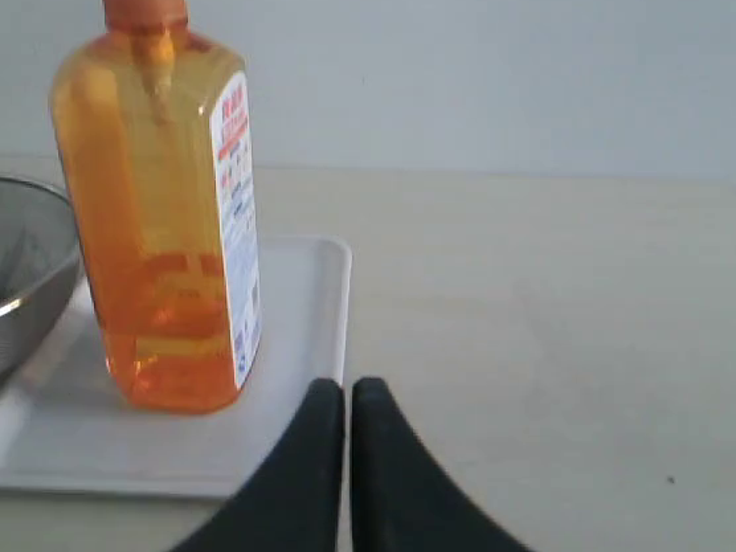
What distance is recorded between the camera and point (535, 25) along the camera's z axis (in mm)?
579

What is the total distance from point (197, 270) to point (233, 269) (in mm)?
20

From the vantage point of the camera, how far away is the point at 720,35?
575 millimetres

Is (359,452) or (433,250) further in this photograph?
(433,250)

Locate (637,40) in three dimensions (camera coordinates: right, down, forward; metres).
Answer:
(0.240, -0.210, 0.582)

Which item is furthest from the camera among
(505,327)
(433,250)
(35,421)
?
(433,250)

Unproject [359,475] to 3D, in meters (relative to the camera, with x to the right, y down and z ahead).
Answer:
(-0.001, 0.028, 0.093)

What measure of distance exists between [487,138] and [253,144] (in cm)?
23.8

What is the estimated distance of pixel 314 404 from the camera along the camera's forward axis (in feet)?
0.34

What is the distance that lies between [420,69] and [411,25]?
4.2cm

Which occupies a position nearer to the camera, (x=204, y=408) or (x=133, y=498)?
(x=133, y=498)

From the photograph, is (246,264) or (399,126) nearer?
(246,264)

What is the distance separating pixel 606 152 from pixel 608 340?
273 mm

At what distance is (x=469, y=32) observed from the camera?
587 millimetres

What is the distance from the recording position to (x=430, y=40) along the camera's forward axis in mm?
593

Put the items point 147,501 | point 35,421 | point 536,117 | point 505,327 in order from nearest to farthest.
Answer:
point 147,501, point 35,421, point 505,327, point 536,117

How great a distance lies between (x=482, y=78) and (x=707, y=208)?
0.791 feet

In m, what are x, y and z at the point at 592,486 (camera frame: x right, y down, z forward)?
(0.115, 0.108, 0.346)

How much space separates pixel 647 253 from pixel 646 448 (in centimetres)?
22.2

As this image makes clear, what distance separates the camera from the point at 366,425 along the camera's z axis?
9.7cm

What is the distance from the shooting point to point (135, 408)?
38.3 cm

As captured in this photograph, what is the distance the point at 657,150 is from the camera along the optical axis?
0.65 metres

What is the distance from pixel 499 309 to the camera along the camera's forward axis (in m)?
0.47
